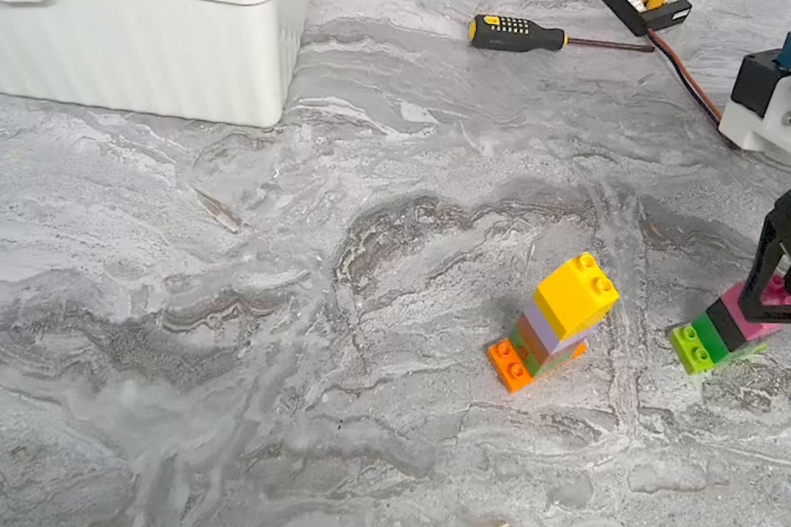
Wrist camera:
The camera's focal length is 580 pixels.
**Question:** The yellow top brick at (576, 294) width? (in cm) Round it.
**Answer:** 4

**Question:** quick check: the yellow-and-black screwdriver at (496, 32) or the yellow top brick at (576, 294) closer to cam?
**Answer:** yellow top brick

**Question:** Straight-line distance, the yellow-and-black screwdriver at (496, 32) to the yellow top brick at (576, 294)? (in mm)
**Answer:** 306

